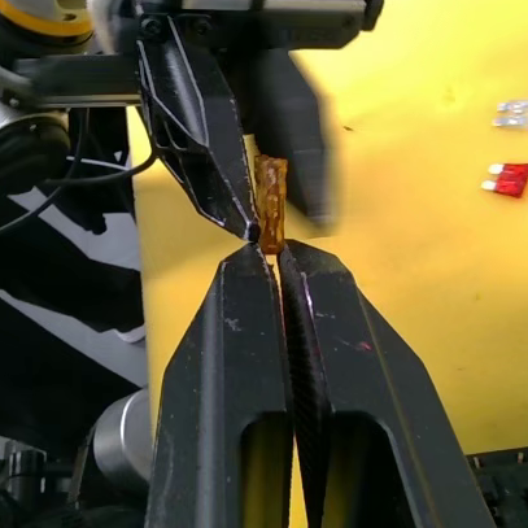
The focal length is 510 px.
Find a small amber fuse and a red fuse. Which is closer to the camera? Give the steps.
Small amber fuse: at (270, 206), depth ≈ 10.1 cm
Red fuse: at (510, 179), depth ≈ 23.8 cm
Depths: 10.1 < 23.8
Answer: small amber fuse
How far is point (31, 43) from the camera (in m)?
0.249
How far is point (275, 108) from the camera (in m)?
0.131
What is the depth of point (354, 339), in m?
0.066
